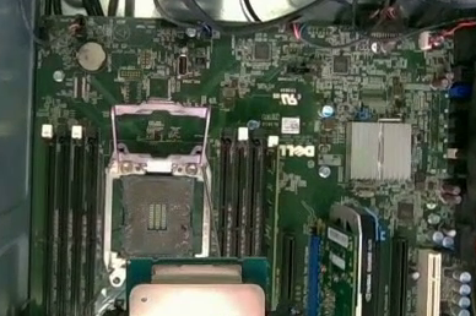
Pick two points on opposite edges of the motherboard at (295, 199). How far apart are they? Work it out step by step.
Actual size: about 30.8 cm
Endpoints: (34, 190), (454, 206)
Size in the image = sqrt((454 - 34)^2 + (206 - 190)^2) = 420 px
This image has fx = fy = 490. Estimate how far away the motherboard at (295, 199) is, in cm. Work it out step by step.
Depth = focal length * actual size / size in the image = 490 * 30.8 / 420 = 35.9 cm
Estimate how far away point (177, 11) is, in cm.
36.6
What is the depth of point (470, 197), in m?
0.329
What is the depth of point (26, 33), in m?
0.329
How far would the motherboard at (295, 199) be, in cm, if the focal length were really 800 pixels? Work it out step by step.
Depth = focal length * actual size / size in the image = 800 * 30.8 / 420 = 58.7 cm
